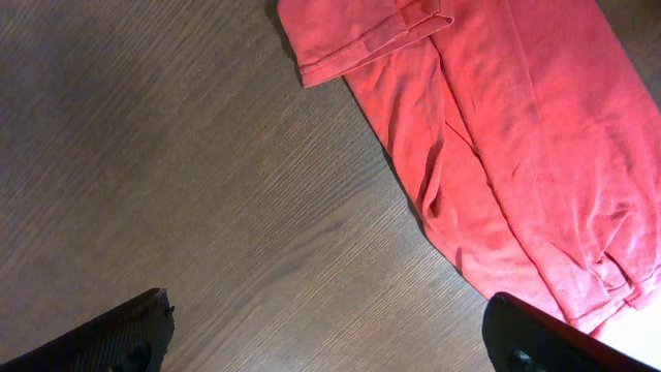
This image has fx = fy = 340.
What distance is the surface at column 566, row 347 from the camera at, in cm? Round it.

6

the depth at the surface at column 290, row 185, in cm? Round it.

28

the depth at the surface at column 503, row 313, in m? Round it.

0.09

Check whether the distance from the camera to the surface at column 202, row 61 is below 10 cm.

no

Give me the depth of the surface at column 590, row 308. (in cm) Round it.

31

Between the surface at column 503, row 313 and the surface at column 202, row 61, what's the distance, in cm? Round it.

25

